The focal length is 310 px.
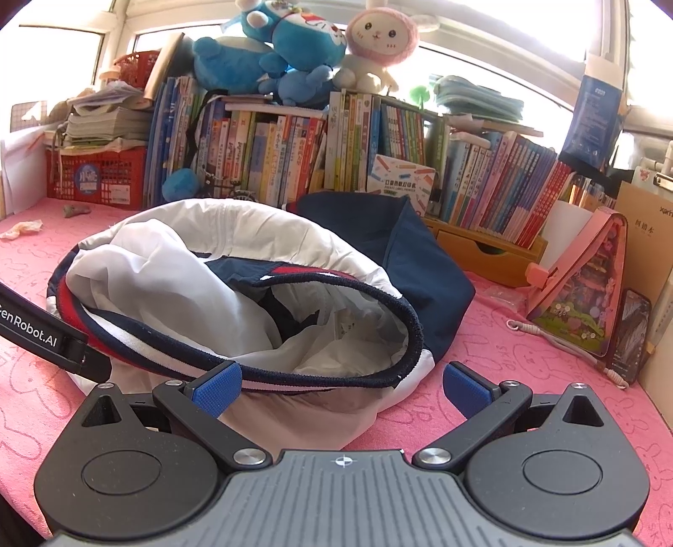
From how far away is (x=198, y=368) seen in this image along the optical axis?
0.547 feet

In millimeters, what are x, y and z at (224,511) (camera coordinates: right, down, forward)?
(-20, 36, 40)

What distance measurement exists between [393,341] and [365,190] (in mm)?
447

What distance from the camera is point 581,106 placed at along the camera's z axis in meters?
0.428

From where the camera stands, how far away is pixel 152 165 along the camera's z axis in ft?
1.693

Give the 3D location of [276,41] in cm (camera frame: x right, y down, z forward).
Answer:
(-12.6, -46.5, 44.4)

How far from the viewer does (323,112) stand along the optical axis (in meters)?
0.501

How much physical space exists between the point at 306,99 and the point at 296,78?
0.162 ft

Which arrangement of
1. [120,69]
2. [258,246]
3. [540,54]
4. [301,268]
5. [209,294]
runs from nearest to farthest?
[209,294] → [301,268] → [258,246] → [120,69] → [540,54]

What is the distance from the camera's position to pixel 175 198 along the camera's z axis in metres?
0.515

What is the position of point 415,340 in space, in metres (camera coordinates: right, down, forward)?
(0.039, 0.027, 0.167)

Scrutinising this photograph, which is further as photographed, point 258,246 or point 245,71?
point 245,71

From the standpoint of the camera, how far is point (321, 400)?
0.188m

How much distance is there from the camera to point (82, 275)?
201mm

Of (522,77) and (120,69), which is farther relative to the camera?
(522,77)

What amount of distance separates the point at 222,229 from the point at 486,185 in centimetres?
49.0

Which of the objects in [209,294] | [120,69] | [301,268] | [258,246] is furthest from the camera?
[120,69]

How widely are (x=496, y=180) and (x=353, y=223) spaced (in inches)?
12.46

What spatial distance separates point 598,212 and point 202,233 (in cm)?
59.1

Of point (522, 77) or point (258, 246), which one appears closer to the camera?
point (258, 246)

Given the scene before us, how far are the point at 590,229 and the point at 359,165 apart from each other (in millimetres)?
447

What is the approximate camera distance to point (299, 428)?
179mm

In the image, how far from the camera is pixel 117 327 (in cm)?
18.3
